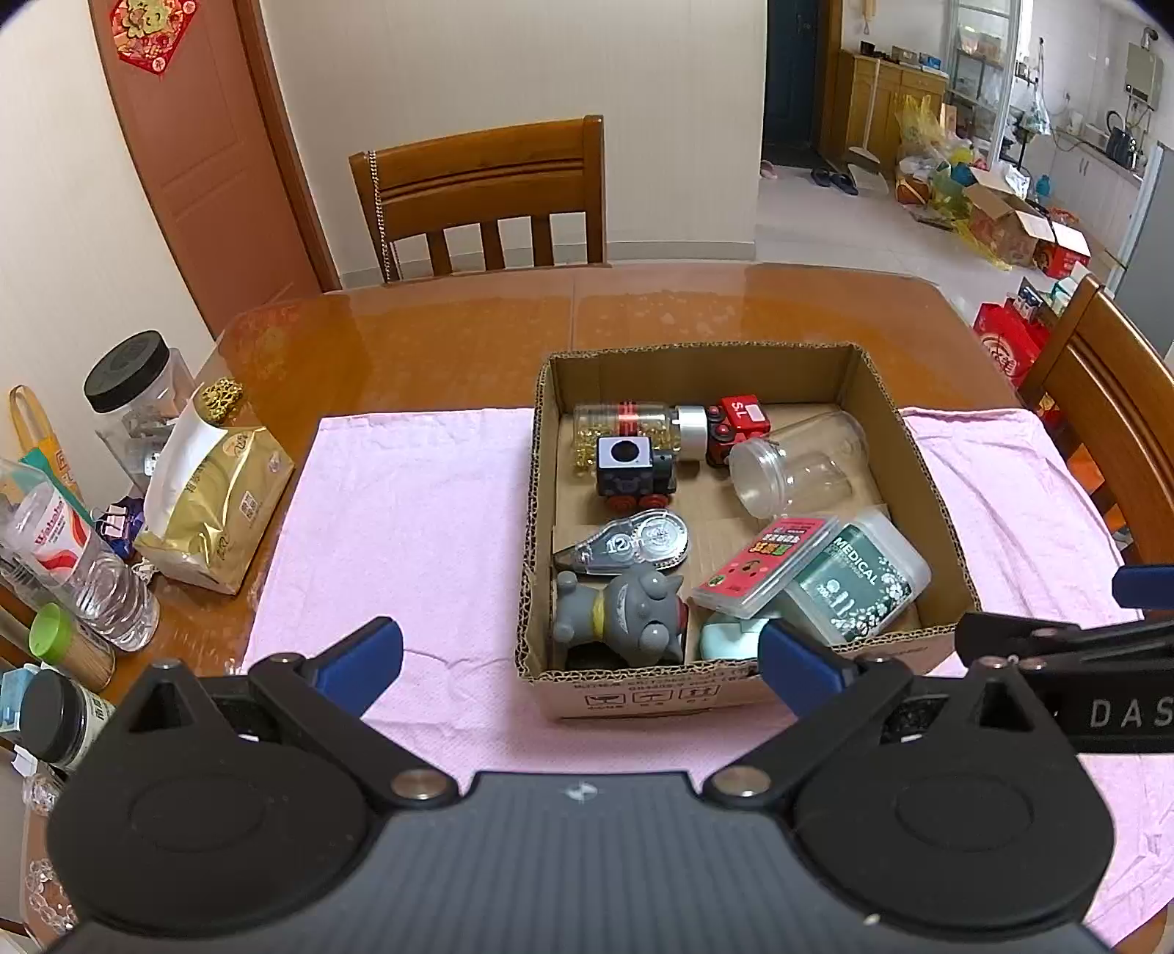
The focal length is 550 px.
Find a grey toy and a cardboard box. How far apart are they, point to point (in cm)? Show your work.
Grey toy: at (637, 614), depth ≈ 27.3 cm
Cardboard box: at (797, 382), depth ≈ 41.1 cm
Gap in the image plane ≈ 21.0 cm
Depth gap = 41.1 - 27.3 = 13.8 cm
Total distance = √(gap in the image plane² + depth gap²) = √(21.0² + 13.8²) = 25.1 cm
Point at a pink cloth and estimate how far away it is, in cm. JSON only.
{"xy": [405, 518], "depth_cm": 39.5}
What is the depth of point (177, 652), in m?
0.33
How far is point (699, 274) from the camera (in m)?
0.59
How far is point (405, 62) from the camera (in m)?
1.41
